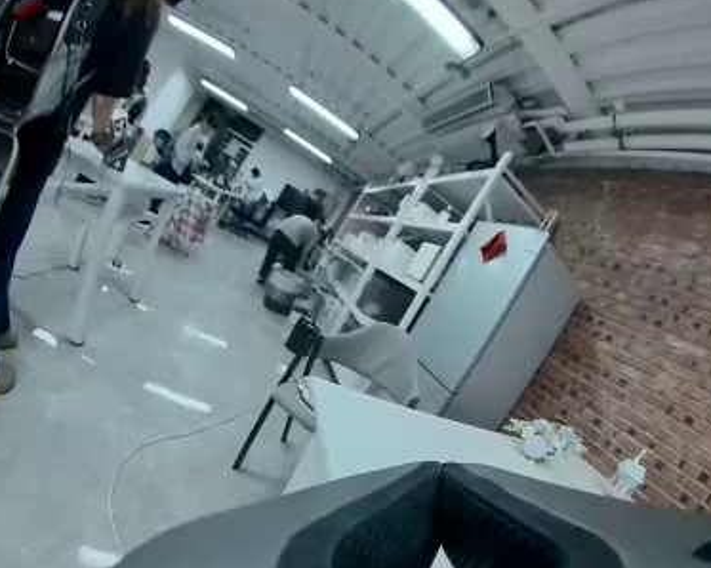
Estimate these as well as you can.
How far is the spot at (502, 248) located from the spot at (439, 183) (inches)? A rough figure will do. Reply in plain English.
From the spot at (502, 248) to the spot at (439, 183) it is 47 in.
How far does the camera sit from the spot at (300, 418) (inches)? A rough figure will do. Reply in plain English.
The spot at (300, 418) appears at a camera distance of 37 in.
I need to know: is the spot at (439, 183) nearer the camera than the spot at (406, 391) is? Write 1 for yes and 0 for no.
0
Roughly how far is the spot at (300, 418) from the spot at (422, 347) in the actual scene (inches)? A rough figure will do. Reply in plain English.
The actual distance between the spot at (300, 418) and the spot at (422, 347) is close to 31 in.
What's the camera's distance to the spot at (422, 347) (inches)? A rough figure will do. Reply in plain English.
The range from the camera to the spot at (422, 347) is 58 in.
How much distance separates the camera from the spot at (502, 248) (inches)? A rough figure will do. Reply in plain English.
From the lens, the spot at (502, 248) is about 51 in away.
